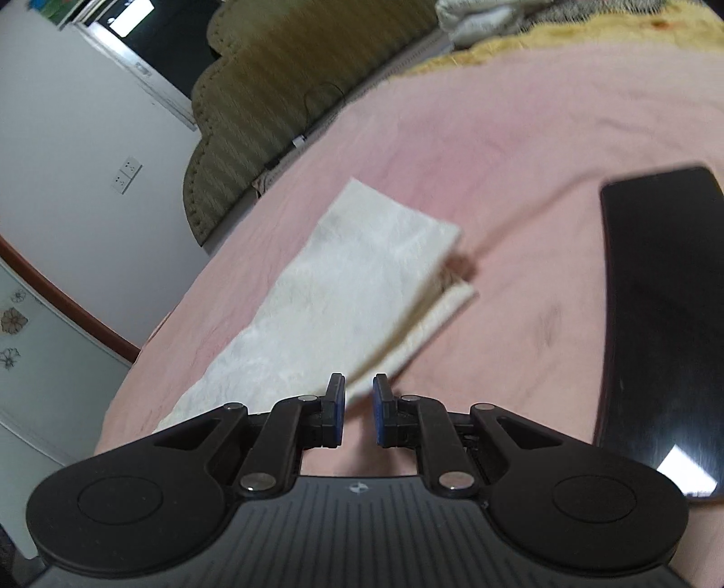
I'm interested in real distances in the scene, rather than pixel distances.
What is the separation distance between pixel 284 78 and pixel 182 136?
0.55 m

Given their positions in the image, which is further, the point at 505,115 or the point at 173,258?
the point at 173,258

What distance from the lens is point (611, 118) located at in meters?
0.16

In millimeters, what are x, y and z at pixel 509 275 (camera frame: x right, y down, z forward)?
(80, -16, 168)

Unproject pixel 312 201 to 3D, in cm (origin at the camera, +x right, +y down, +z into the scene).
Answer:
(-6.9, -15.1, 47.6)

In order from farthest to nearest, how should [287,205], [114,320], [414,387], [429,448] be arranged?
1. [114,320]
2. [287,205]
3. [414,387]
4. [429,448]

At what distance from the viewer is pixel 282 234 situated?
18.90 inches

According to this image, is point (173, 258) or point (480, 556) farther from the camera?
point (173, 258)

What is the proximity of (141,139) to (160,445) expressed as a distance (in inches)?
68.11

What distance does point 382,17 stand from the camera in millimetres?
1154

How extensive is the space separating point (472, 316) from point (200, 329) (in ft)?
1.56

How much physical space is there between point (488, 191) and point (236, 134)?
146.0 centimetres

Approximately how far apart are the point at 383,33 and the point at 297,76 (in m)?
0.46

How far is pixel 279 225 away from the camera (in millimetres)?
516

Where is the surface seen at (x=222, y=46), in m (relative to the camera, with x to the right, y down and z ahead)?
(-0.616, -1.161, 1.094)

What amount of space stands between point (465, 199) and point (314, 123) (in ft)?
4.63

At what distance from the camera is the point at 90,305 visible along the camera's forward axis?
143.1 centimetres

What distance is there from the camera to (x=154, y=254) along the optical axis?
1472mm

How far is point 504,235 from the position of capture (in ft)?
0.61

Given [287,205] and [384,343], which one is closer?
[384,343]

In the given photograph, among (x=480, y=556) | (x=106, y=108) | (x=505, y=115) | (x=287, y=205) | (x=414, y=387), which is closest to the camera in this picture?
(x=480, y=556)

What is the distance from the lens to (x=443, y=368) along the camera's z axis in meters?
0.17

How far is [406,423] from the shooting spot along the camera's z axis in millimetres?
89
